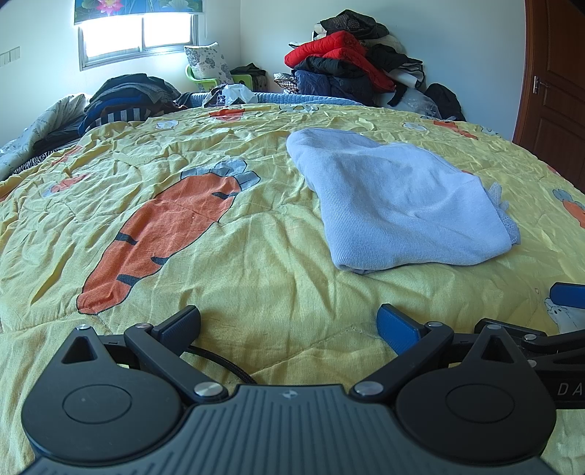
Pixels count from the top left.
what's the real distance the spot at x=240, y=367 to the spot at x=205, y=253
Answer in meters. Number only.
0.091
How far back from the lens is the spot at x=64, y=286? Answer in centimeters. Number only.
15.1
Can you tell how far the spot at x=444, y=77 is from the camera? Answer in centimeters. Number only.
147.9
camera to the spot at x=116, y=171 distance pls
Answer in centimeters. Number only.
32.4
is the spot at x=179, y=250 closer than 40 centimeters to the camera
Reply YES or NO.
YES
